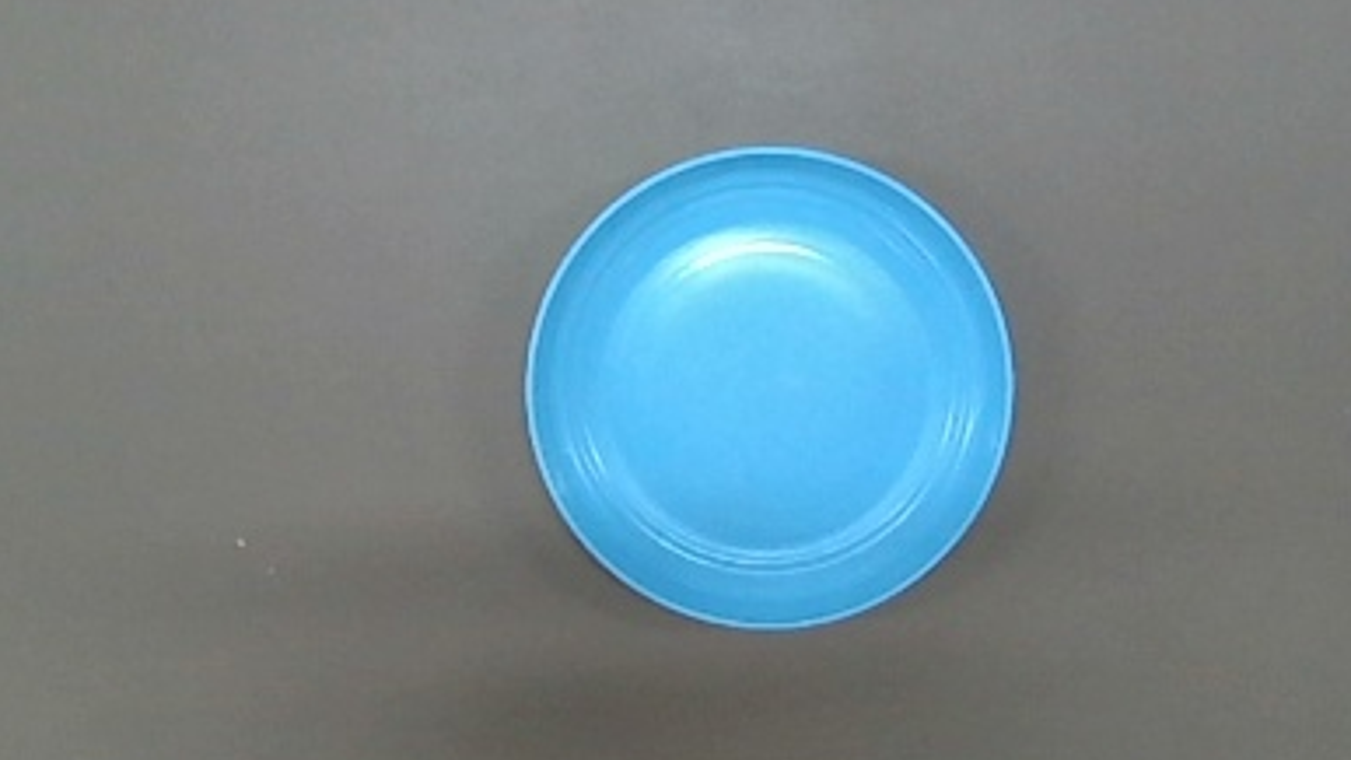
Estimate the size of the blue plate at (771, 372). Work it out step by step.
Actual size ≈ 19.6 cm
Edge pixels: (600, 558), (939, 219)
Size in the image = sqrt((939 - 600)^2 + (558 - 219)^2) = 479 px
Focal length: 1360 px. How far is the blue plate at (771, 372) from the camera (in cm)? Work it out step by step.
Depth = focal length * actual size / size in the image = 1360 * 19.6 / 479 = 55.6 cm
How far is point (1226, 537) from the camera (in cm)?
57.4
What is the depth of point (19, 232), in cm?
58.4
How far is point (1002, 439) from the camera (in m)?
0.55
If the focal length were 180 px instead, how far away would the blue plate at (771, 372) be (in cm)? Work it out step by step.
Depth = focal length * actual size / size in the image = 180 * 19.6 / 479 = 7.4 cm
